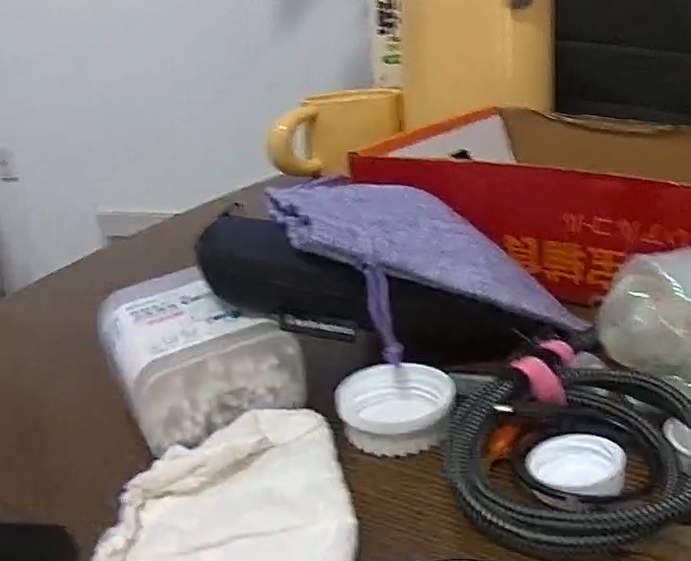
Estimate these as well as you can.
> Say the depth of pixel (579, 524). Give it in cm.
about 16.9 centimetres
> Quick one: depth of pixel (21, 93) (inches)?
about 57.5 inches
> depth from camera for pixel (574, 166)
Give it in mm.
about 535 millimetres
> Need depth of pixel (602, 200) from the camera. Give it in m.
about 0.311 metres
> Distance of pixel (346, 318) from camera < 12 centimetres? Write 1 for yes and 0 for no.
0
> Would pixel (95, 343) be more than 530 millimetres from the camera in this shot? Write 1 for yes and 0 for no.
0
